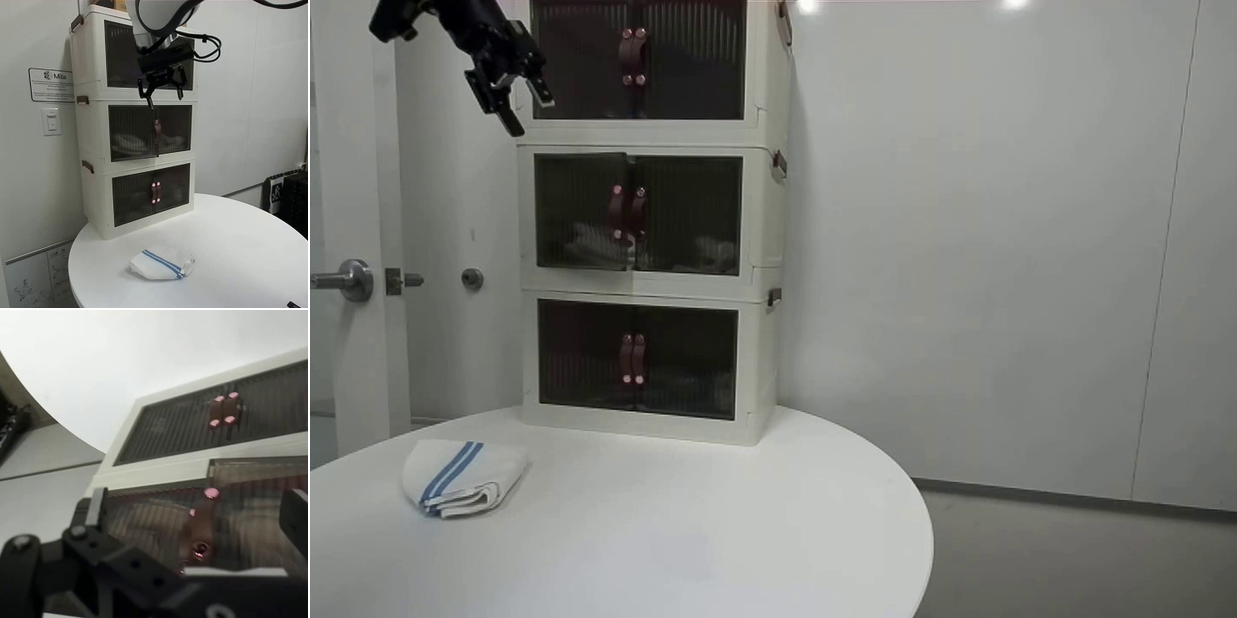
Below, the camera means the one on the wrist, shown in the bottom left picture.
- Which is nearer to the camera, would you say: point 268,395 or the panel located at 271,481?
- Looks like the panel located at 271,481.
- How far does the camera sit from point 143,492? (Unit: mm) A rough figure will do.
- 497 mm, roughly.
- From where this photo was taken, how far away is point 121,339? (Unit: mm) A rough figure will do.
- Looks like 672 mm.
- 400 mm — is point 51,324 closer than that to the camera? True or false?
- False.
